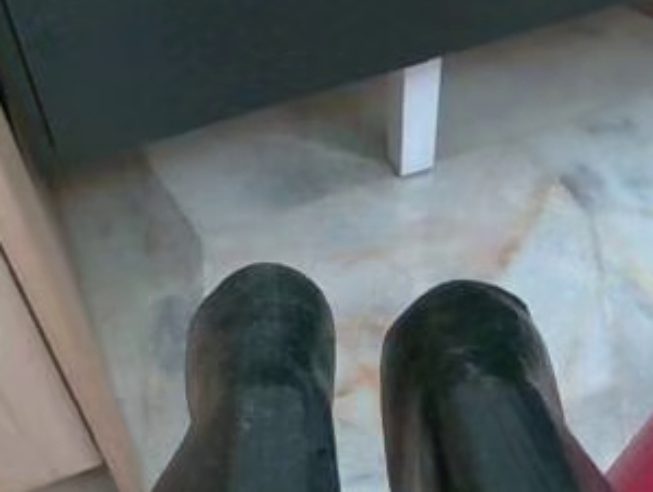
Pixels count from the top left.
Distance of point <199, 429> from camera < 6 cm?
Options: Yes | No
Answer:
No
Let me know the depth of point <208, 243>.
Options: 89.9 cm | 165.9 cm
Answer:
89.9 cm
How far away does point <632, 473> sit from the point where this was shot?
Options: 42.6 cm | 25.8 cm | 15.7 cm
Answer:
42.6 cm
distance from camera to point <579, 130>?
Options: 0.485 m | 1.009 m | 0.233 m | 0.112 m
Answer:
1.009 m
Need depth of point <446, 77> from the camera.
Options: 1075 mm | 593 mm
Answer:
1075 mm
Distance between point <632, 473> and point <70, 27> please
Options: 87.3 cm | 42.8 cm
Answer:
42.8 cm
